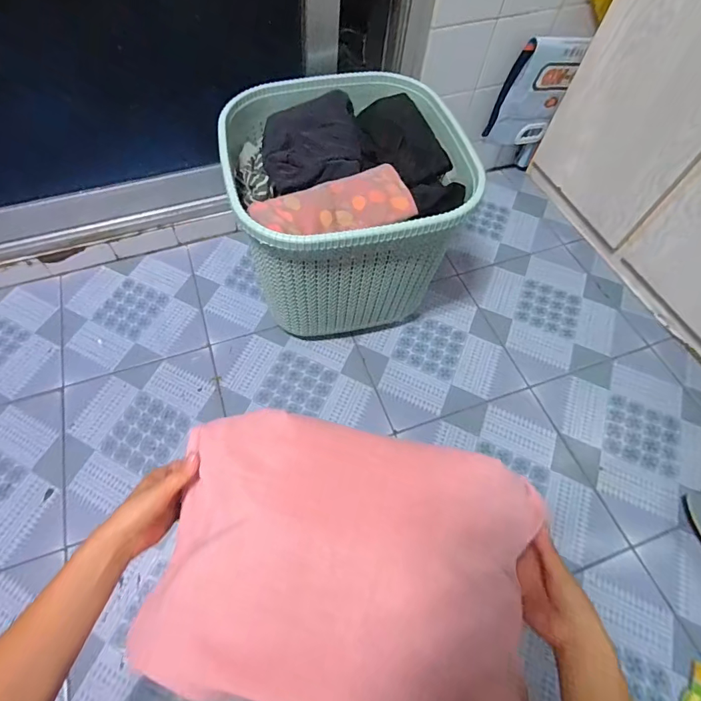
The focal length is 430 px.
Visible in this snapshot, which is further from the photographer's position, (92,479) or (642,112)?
(642,112)

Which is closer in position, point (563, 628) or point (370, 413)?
point (563, 628)

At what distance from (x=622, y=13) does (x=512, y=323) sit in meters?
0.635

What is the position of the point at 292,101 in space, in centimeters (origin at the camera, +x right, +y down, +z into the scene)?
(-11.0, -46.1, 74.4)

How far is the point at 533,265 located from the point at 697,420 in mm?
434

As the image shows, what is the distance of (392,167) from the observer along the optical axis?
70.8 cm

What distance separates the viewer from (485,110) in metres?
1.010

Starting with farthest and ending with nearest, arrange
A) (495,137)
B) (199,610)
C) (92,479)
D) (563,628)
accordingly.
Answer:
(495,137), (92,479), (563,628), (199,610)

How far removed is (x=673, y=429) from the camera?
91.0cm

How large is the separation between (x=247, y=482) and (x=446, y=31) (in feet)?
2.938

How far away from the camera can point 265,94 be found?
739mm

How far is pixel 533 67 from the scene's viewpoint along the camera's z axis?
909 millimetres

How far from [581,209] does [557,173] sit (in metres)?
0.114

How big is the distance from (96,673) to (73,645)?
35.6cm

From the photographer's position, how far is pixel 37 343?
0.863 m

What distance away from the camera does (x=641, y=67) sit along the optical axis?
830 mm

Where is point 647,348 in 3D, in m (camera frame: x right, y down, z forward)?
(0.622, -0.013, 0.979)

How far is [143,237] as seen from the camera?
0.961 m

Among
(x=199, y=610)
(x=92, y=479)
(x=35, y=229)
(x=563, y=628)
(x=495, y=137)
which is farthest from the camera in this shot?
(x=495, y=137)

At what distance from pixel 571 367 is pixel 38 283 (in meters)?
1.182

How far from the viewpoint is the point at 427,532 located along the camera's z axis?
42.9 cm

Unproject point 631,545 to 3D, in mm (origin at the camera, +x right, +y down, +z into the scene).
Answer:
(462, 318, 808)
